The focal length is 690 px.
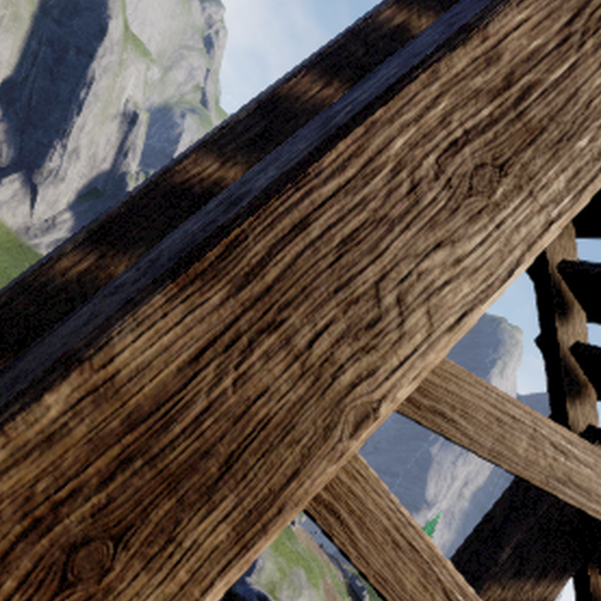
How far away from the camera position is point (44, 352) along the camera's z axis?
93cm

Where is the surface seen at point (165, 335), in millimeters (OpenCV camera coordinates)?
(-155, 34, 876)

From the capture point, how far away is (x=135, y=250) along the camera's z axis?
2.24m

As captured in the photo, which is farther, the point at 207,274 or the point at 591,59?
the point at 591,59

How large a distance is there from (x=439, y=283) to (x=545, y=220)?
0.72ft

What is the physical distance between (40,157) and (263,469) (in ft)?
286

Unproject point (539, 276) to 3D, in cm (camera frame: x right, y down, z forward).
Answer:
(108, -12, 302)

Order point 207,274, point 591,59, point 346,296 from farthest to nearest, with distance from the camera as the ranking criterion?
point 591,59, point 346,296, point 207,274

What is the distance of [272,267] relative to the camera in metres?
0.91

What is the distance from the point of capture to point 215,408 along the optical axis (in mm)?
910

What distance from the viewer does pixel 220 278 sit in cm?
89

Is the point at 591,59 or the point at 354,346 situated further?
the point at 591,59

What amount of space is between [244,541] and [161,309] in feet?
1.04

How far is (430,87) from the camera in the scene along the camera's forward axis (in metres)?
0.96

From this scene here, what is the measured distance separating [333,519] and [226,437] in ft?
1.41

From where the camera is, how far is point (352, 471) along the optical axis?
50.0 inches

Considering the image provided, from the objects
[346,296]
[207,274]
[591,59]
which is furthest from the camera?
[591,59]

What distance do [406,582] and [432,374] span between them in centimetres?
37

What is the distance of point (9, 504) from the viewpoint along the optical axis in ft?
2.76

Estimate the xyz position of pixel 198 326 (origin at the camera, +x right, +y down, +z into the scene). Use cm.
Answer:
(-12, 2, 89)

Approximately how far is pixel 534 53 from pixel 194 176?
1442 millimetres

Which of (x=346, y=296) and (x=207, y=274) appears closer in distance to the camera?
(x=207, y=274)

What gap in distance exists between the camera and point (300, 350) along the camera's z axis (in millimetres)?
940
